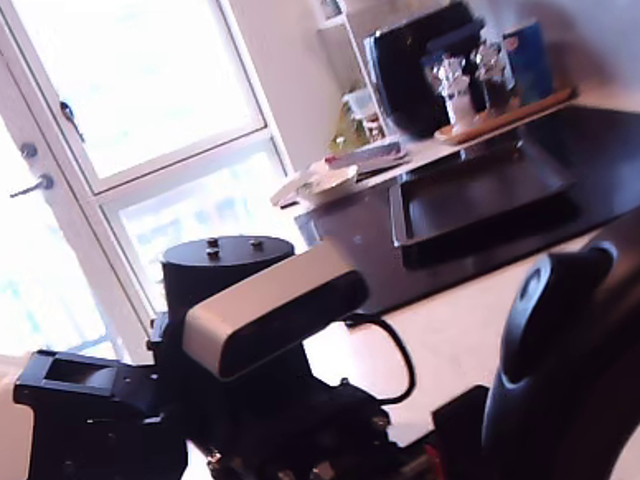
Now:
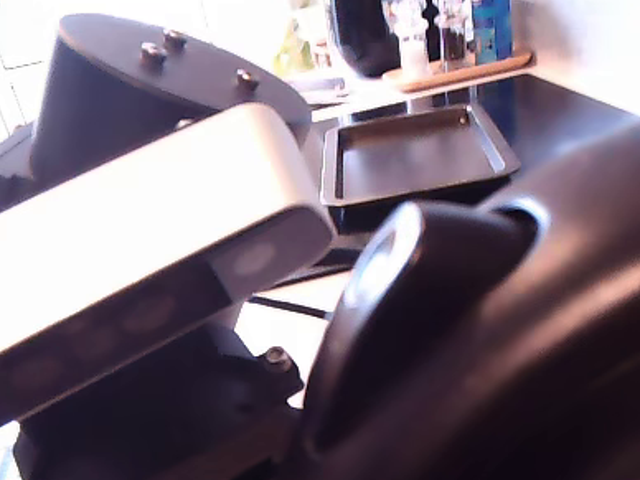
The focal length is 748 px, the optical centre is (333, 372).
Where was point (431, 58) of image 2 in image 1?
[477, 109]
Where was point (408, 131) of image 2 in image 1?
[465, 174]
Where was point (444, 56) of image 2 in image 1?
[490, 105]
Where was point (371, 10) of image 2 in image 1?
[415, 79]
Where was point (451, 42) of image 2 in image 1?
[494, 91]
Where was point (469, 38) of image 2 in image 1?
[510, 85]
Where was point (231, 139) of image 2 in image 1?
moved
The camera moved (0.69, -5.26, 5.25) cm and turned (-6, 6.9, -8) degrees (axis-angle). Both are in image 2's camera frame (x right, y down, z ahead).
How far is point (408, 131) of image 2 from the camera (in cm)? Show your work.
Same point in image 1: (465, 174)
Lens distortion: small
Without the rotation = (465, 174) rotated by (6, -6.9, 8) degrees = (409, 106)
Shift in y = 106 - 131 = -25 px
Pixels from centre = 106 - 372 = -266 px
Depth = (focal length * move down - pixels from centre * move ahead) / shift = (748 * (-5.26) - (-266) * 5.25) / (-25) = (-3934.48 - (-1396.5)) / (-25) = -2537.98 / (-25) = 101.5 cm
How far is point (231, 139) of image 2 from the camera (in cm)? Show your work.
Same point in image 1: it moved, so can't triangulate
Estimated depth ~ 13.6 cm
